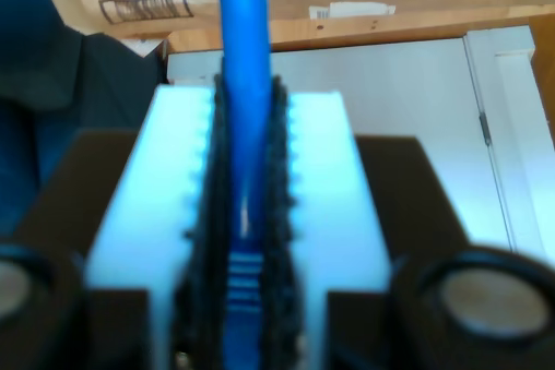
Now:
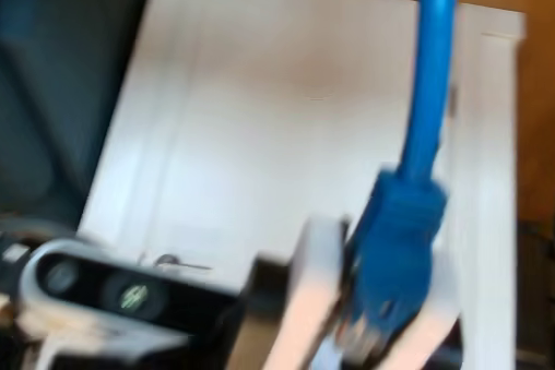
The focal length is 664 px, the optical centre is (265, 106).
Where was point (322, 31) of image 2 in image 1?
[341, 91]
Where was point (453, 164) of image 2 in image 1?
[503, 187]
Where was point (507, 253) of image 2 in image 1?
out of view
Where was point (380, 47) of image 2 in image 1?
[400, 92]
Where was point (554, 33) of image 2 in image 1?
out of view
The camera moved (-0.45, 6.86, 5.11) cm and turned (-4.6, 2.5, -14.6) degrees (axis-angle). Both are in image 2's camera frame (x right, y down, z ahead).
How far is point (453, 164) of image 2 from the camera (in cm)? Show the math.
In image 1: (503, 187)
Lens distortion: small
With the camera's turn undone = (503, 187) rotated by (4.6, -2.5, 14.6) degrees = (448, 185)
Disparity in y = 185 − 164 = 21 px
Pixels from centre = 185 − 106 = 79 px
Depth = (focal length × move down − pixels from centre × move ahead) ÷ disparity = (664 × 6.86 − 79 × 5.11) ÷ 21 = (4555.04 − 403.69) ÷ 21 = 4151.35 ÷ 21 = 197.7 cm
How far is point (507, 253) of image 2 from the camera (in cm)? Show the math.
In image 1: out of view, so can't triangulate
Estimated depth ≈ 190.4 cm
